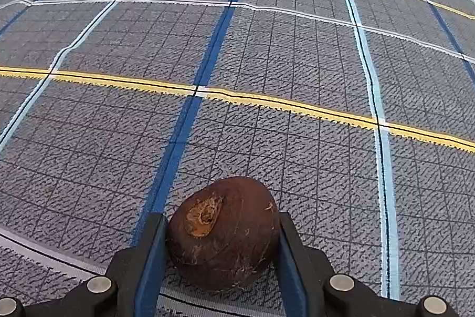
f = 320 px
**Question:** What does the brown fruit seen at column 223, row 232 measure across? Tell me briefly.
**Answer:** The breadth of the brown fruit seen at column 223, row 232 is about 1.6 inches.

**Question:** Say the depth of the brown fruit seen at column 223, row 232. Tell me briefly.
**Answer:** The brown fruit seen at column 223, row 232 appears at a camera distance of 3.8 inches.

